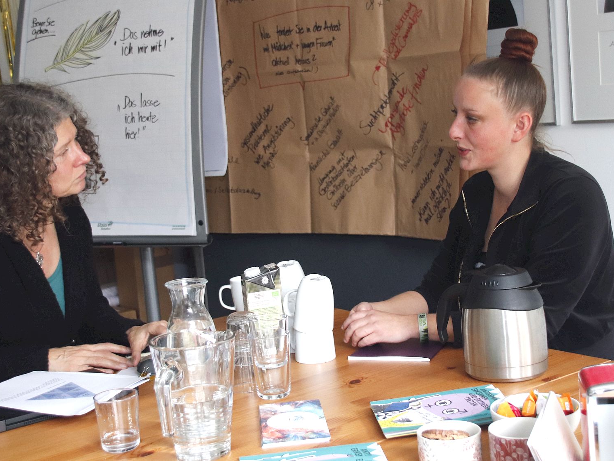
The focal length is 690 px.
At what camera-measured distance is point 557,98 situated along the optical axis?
2014 millimetres

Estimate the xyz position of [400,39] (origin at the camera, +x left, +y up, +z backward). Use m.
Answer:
(-0.31, 0.63, -2.28)

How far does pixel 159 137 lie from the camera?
247 centimetres

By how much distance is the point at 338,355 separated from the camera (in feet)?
4.60

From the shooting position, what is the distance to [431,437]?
0.86 meters

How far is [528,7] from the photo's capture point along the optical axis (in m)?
2.04

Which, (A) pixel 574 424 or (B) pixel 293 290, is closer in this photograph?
(A) pixel 574 424

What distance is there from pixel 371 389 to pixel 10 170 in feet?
3.57

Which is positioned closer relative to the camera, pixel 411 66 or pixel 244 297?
pixel 244 297

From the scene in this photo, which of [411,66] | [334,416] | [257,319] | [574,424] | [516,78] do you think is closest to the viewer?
[574,424]

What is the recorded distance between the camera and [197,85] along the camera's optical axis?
94.9 inches

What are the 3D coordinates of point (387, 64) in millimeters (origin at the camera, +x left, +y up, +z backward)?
(-269, 558, -2342)

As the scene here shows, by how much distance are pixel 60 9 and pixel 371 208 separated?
4.73 feet

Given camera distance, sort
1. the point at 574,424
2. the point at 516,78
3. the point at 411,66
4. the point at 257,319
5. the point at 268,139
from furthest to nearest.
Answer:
the point at 268,139 → the point at 411,66 → the point at 516,78 → the point at 257,319 → the point at 574,424

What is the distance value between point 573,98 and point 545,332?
3.39 ft

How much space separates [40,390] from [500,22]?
1649 millimetres

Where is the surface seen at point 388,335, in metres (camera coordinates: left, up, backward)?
(-0.17, -0.22, -1.43)

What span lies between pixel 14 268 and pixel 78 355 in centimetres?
34

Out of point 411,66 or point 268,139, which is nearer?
point 411,66

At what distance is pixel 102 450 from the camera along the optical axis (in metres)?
1.02

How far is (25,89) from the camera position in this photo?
1798 mm

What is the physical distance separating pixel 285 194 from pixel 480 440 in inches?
78.3

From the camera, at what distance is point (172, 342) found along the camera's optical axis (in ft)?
3.79
